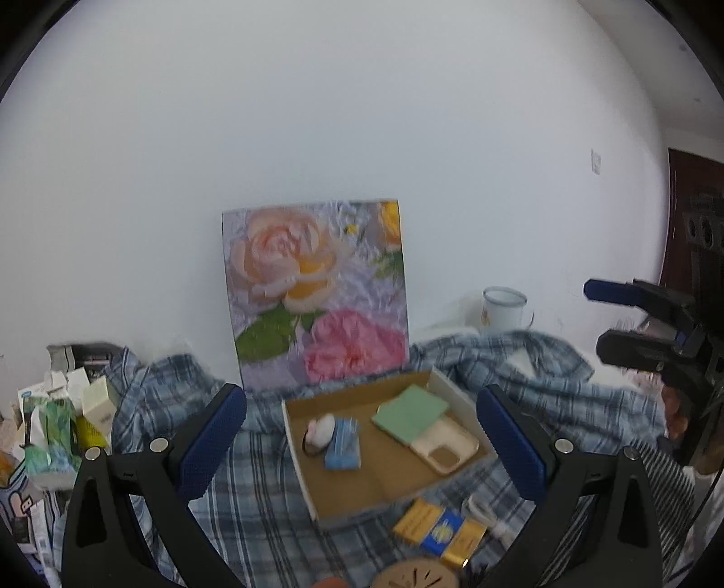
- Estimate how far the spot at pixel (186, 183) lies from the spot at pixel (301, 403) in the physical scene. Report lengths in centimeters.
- The direct distance between the spot at pixel (301, 403) and the spot at pixel (186, 183) works out to 40.2 cm.
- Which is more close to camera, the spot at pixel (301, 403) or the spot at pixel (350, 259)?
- The nearer to the camera, of the spot at pixel (301, 403) and the spot at pixel (350, 259), is the spot at pixel (301, 403).
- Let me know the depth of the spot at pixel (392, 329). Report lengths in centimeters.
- The distance between the lens and the spot at pixel (392, 329) is 48.1 cm.
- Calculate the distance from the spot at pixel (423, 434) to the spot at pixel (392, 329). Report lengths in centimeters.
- The actual distance between the spot at pixel (423, 434) and the spot at pixel (392, 329) is close to 19.5 cm.
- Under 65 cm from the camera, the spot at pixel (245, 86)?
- yes
